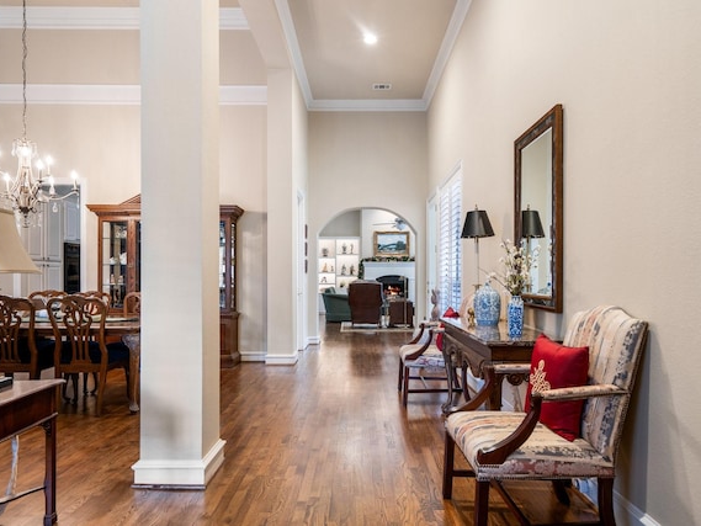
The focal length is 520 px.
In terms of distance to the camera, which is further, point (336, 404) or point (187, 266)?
point (336, 404)

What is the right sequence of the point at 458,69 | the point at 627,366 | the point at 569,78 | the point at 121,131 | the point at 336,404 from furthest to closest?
the point at 121,131
the point at 458,69
the point at 336,404
the point at 569,78
the point at 627,366

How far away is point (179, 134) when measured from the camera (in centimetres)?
294

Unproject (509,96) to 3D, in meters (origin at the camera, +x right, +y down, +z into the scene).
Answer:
(1.24, -1.29, 4.01)

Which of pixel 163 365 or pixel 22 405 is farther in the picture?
pixel 163 365

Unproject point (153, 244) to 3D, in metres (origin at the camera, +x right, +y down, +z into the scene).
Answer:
(-1.10, -0.10, 2.93)

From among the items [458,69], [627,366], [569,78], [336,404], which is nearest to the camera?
[627,366]

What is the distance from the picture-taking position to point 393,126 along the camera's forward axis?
8.66m

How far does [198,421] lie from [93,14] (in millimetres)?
6449

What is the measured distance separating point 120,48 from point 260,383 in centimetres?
499

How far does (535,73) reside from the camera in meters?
3.43

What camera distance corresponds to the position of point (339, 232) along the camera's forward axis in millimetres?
16205

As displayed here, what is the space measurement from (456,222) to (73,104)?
213 inches

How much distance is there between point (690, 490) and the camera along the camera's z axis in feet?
5.85

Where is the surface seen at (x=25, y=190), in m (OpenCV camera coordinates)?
(-3.26, -0.73, 5.31)

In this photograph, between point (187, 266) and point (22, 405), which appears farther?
point (187, 266)

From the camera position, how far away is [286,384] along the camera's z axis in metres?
5.53

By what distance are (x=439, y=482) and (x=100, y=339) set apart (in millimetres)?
2982

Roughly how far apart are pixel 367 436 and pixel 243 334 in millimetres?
3804

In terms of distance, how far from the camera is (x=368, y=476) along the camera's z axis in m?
3.00

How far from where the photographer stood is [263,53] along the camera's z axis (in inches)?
248

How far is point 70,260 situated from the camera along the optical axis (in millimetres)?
7259

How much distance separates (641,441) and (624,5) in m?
1.87
